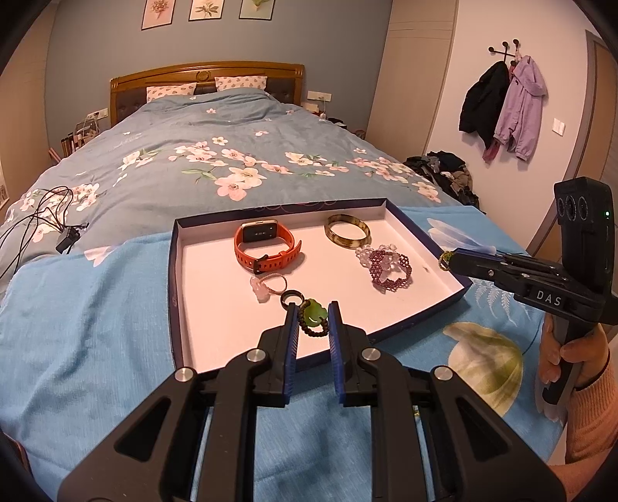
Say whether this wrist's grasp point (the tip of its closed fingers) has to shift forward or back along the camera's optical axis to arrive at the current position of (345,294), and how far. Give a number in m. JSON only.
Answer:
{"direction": "forward", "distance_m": 0.102}

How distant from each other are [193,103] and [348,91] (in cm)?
155.6

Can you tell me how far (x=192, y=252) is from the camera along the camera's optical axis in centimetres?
24.2

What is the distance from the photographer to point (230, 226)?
26.8 cm

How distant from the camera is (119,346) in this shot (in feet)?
0.457

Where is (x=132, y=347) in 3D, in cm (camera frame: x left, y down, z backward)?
(15.0, 8.2, -14.4)

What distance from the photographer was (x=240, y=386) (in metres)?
0.063

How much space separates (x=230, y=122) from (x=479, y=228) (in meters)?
1.243

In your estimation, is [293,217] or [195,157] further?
[195,157]

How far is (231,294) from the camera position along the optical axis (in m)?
0.210

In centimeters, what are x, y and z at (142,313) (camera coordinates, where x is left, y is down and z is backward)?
(15.5, 5.9, -17.1)

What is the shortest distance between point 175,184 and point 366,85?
2467 millimetres

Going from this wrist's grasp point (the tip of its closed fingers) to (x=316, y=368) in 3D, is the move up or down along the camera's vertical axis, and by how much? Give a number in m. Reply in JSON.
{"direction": "down", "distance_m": 0.059}

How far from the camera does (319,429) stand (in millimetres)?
131

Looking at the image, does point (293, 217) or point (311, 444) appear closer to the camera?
point (311, 444)

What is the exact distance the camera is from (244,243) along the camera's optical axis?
0.876 feet

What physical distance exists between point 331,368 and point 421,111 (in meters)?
2.212

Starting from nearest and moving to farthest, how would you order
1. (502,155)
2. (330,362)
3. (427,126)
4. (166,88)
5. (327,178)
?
(330,362)
(327,178)
(502,155)
(166,88)
(427,126)

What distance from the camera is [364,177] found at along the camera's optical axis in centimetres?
71.1

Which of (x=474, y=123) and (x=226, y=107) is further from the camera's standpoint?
(x=226, y=107)

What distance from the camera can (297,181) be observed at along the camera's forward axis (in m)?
0.577

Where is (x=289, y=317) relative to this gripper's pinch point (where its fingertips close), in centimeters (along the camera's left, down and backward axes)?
(1.0, -0.3, 2.3)

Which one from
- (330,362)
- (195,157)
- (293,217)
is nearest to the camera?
(330,362)

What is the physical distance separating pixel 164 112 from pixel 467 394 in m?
1.798

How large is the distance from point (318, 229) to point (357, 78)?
2.479 meters

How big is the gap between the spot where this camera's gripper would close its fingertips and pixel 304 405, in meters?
0.080

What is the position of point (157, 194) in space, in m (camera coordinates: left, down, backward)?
(0.317, -0.112, -0.404)
